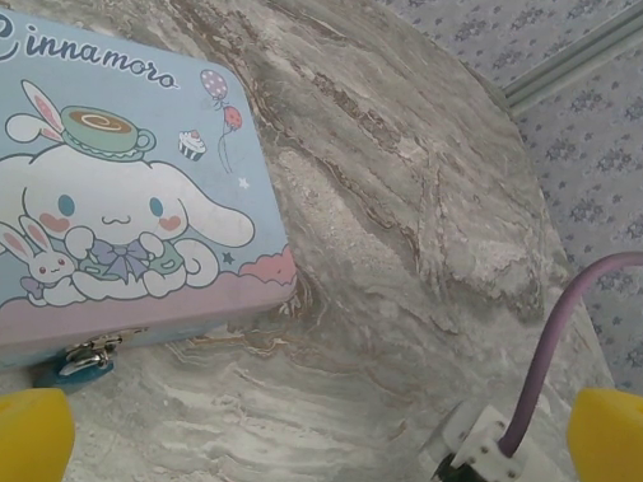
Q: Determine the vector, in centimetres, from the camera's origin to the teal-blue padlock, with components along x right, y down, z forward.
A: (-9.5, 5.3, 19.3)
